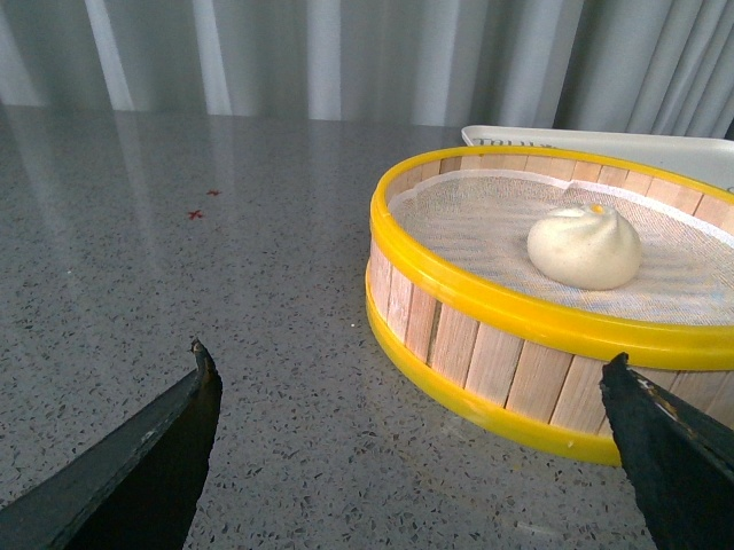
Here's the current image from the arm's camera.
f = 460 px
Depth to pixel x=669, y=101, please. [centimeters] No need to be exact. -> 66 cm
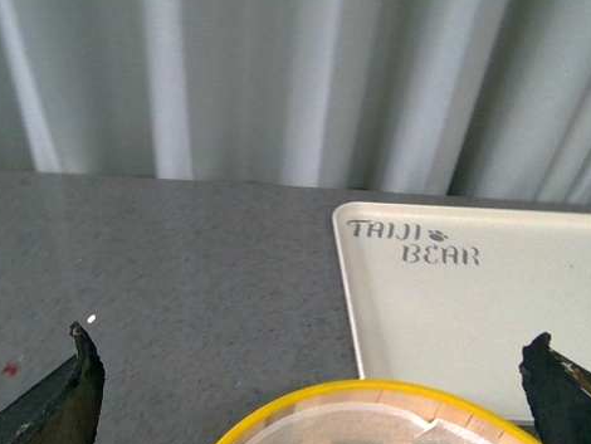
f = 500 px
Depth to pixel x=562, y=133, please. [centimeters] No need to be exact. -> 60 cm
